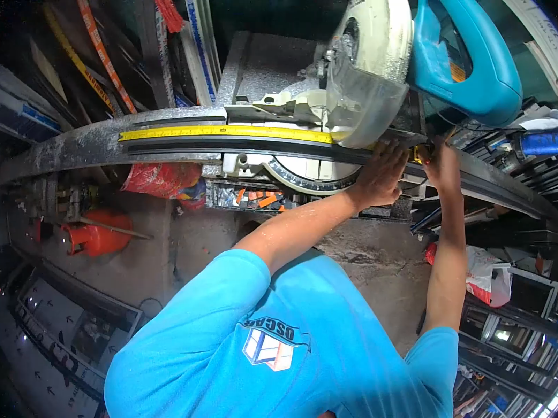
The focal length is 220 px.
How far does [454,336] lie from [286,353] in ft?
0.97

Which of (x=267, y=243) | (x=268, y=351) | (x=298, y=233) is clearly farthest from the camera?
(x=298, y=233)

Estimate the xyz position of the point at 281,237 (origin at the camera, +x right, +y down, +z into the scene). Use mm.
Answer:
(4, 41, 307)

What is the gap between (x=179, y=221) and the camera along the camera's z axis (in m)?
1.36

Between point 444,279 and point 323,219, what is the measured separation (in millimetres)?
264

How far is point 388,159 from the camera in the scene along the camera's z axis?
429mm

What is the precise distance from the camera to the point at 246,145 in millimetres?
470

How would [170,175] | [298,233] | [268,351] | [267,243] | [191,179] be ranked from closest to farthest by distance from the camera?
[268,351], [267,243], [298,233], [170,175], [191,179]

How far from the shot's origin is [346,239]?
138.9 cm

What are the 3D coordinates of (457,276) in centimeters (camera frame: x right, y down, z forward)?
(32.7, 11.9, 27.6)

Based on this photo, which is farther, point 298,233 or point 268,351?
point 298,233

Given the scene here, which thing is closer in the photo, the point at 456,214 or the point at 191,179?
the point at 456,214

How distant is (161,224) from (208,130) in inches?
44.43

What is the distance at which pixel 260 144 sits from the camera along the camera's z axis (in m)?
0.47

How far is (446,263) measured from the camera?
0.30m

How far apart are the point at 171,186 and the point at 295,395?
37.40 inches

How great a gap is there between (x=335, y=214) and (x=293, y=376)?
27.8 centimetres

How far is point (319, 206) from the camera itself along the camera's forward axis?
1.192ft

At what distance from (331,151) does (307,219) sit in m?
0.22

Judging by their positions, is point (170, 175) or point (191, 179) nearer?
point (170, 175)

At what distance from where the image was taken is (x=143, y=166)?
29.36 inches

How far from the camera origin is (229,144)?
0.47m

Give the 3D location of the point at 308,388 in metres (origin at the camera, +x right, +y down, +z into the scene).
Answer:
(0.026, 0.165, 0.144)
